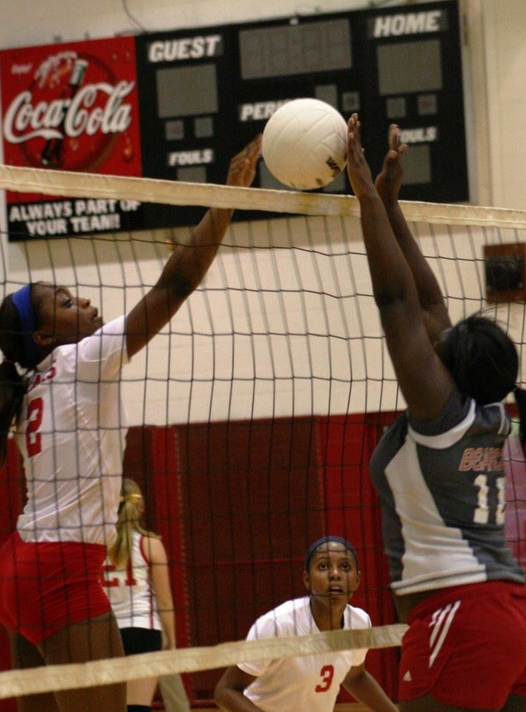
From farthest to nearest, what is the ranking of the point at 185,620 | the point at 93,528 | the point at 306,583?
the point at 185,620 > the point at 306,583 > the point at 93,528

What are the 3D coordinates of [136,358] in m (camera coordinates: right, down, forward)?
(-1.02, 0.02, 18.24)

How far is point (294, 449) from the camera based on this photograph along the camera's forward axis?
17518 millimetres

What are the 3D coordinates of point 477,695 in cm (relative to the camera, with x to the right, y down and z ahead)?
(54, 85, 570)

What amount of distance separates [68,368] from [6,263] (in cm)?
1162

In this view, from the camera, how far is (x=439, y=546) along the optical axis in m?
6.02

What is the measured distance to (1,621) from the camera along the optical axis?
7122mm

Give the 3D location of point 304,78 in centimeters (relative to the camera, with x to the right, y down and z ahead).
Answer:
(33, -217, 1771)

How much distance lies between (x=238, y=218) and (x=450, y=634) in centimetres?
1221

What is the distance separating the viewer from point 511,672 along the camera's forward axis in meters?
5.77

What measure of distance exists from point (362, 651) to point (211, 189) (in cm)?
248

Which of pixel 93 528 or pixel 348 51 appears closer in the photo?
pixel 93 528

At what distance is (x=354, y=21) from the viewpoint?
17613 millimetres

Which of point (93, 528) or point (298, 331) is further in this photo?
point (298, 331)

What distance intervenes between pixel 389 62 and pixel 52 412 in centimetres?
1085

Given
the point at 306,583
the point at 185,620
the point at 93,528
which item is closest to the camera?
the point at 93,528

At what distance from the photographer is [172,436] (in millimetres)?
17754

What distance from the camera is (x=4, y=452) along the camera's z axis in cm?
732

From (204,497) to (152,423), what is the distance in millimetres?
786

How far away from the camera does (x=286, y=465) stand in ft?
57.5

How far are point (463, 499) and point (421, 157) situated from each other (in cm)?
1149

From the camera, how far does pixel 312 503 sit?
17.6 meters

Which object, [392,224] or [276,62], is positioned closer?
[392,224]
